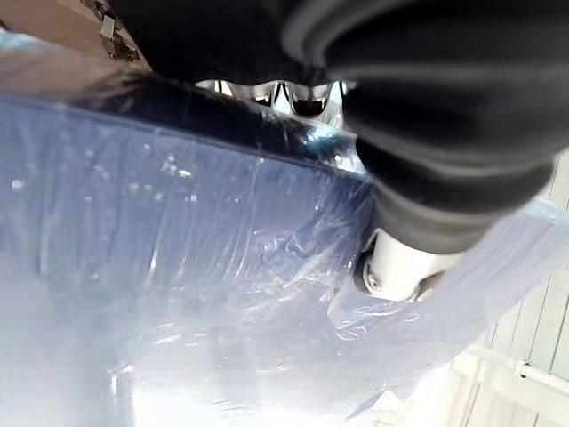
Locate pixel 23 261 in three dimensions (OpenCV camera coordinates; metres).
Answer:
(-0.069, 0.010, 0.069)

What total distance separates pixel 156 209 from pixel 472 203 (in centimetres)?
8.3

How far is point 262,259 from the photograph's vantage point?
95mm

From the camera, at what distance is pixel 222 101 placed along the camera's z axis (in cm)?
6.8

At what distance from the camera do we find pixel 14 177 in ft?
0.200

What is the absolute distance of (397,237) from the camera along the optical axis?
0.086m

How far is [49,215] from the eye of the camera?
0.067m

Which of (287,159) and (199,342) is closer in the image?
(287,159)

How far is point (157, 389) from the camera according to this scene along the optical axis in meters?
0.130

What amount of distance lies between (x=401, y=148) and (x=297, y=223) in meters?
0.040

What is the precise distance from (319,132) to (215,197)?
0.037 m

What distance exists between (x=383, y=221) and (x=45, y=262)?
0.097 meters

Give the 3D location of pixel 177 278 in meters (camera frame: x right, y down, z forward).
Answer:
(-0.038, 0.019, 0.089)

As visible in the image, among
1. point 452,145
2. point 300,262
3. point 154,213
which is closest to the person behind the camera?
point 452,145

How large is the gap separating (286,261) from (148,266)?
4.5cm

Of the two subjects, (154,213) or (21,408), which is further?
(21,408)

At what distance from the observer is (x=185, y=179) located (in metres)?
0.070

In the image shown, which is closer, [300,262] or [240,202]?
[240,202]

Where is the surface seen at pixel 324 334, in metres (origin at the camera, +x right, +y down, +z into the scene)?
(0.017, 0.061, 0.146)

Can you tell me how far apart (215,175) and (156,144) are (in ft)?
0.049

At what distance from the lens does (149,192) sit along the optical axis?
72 mm

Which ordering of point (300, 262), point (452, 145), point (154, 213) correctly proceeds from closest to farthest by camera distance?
point (452, 145) < point (154, 213) < point (300, 262)

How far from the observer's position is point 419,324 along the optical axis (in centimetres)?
17.1
